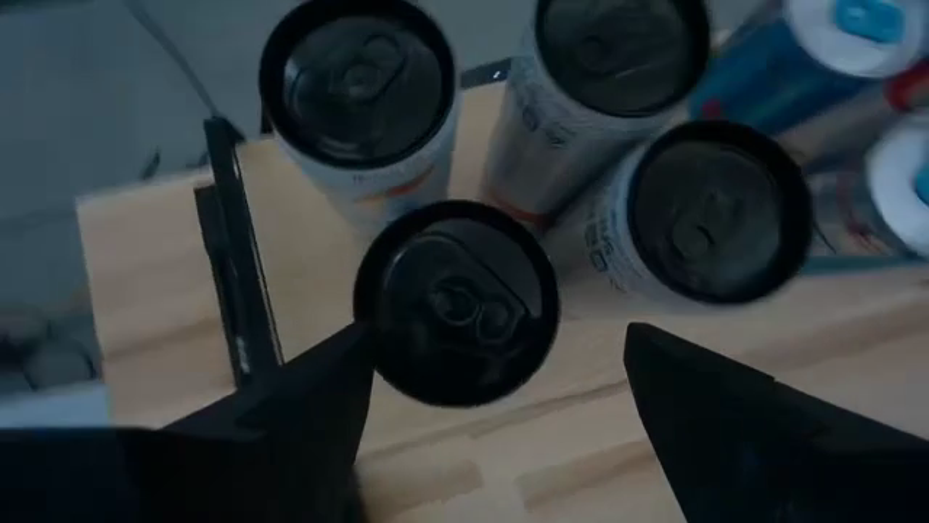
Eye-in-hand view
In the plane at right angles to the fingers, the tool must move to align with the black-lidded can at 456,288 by 1.3 centimeters left and 1.0 centimeters up.
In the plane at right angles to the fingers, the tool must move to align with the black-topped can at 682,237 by 5.0 centimeters right and 1.8 centimeters up.
